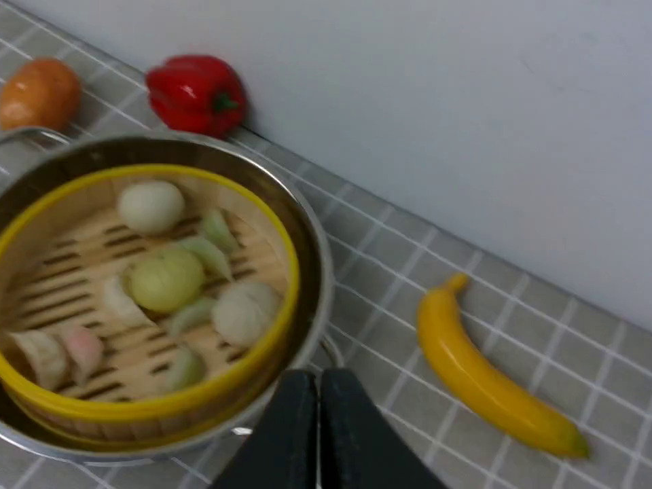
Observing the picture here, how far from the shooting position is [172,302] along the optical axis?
467 millimetres

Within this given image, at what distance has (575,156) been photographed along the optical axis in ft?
1.58

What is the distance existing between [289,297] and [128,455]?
0.15 meters

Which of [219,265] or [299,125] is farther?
[299,125]

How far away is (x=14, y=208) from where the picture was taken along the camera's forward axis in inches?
19.16

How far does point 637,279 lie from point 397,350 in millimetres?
211

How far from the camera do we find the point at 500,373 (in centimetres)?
51.7

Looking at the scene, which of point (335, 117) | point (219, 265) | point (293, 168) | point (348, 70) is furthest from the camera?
point (293, 168)

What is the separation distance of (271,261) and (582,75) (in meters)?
0.27

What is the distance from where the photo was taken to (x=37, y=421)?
40.4 centimetres

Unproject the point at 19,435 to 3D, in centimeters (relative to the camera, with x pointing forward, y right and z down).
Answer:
(38.7, -19.7, 12.2)

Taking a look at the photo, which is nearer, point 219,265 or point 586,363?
point 219,265

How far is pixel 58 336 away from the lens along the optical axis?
452mm

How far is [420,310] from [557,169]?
165 millimetres

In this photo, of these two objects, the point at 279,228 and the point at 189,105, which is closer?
the point at 279,228

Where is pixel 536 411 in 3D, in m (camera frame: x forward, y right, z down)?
(0.497, 0.167, 0.133)

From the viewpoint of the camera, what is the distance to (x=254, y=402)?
0.43 meters

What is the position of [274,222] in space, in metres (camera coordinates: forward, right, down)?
(0.502, -0.042, -0.018)

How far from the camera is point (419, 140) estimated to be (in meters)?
0.56

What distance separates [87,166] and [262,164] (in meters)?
0.15

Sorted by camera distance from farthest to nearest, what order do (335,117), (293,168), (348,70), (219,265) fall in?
(293,168)
(335,117)
(348,70)
(219,265)

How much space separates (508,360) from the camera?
55.8 centimetres

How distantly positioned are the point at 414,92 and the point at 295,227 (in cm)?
14.9
